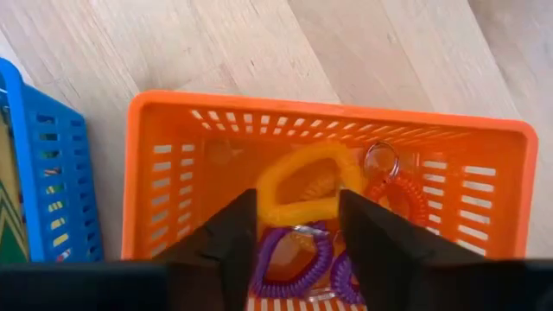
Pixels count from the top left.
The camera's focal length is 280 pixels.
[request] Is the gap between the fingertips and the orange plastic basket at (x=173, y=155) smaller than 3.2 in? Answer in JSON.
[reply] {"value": true}
